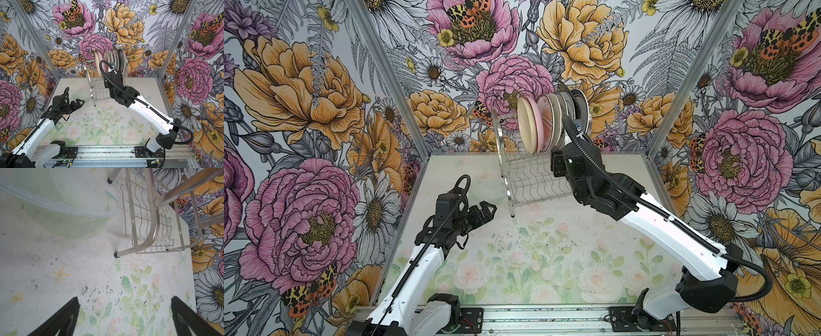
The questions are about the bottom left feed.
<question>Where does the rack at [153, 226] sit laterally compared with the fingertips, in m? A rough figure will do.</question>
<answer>0.05 metres to the right</answer>
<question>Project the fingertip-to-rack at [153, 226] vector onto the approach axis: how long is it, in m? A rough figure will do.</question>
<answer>about 0.11 metres</answer>
